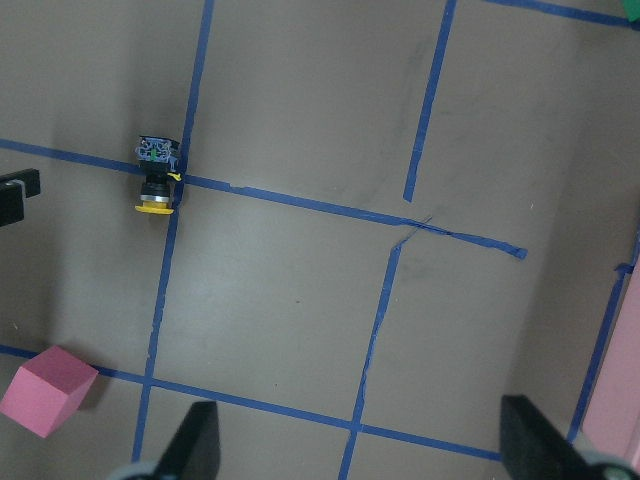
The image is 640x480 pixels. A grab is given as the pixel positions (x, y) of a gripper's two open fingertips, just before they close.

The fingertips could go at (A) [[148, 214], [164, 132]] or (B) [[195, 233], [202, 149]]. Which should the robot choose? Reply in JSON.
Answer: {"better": "A", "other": "misses"}

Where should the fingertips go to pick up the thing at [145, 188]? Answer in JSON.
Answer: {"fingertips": [[139, 174], [192, 176]]}

